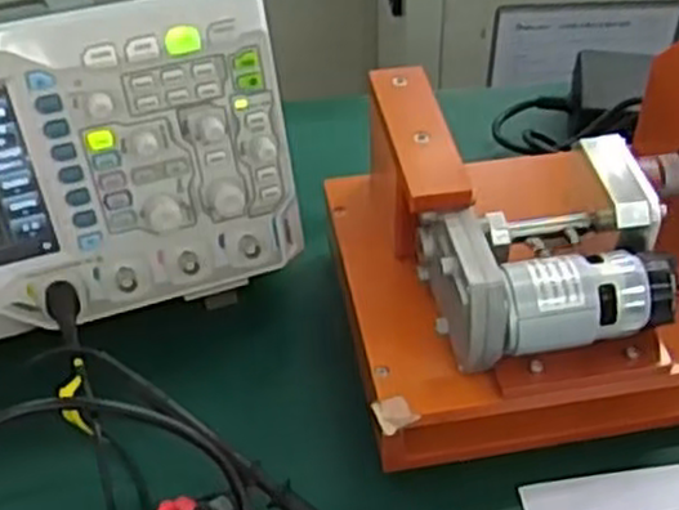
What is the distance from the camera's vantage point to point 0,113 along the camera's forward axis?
456mm

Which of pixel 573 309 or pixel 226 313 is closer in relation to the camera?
pixel 573 309

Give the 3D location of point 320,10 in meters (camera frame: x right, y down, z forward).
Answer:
(-0.025, -0.340, 1.350)

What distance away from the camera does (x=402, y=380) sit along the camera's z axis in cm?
44.9

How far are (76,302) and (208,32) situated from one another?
5.99 inches

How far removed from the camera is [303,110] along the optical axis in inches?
28.66

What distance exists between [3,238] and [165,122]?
0.331 ft

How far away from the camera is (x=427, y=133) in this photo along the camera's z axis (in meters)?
0.479

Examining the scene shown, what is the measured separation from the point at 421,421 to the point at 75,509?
17.6 centimetres

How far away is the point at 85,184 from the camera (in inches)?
18.77

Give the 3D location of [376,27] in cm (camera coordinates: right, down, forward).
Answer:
(5.5, -32.0, 135.4)

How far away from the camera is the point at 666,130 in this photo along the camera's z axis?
21.13 inches

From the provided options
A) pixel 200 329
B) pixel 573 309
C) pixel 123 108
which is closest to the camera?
pixel 573 309

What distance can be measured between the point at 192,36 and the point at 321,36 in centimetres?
92.3

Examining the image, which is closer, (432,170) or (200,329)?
(432,170)

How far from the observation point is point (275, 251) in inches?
20.91

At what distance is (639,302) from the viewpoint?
0.424m

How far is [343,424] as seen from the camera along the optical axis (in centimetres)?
50.6

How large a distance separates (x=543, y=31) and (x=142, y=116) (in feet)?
2.381

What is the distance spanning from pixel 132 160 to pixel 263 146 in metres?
0.067

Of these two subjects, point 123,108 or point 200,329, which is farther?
point 200,329

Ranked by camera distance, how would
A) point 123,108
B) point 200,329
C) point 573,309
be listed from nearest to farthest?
point 573,309, point 123,108, point 200,329

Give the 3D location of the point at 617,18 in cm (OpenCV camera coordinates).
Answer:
(32.2, -27.1, 108.1)
